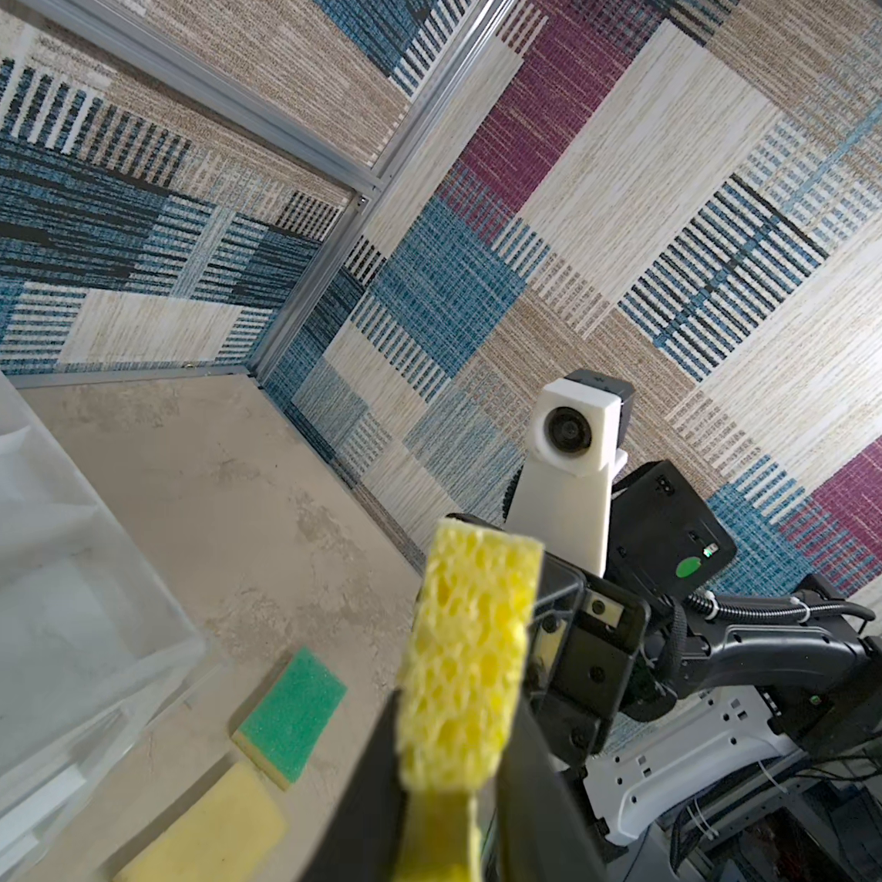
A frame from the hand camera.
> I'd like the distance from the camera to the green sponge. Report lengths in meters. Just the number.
0.495
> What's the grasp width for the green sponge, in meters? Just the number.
0.066
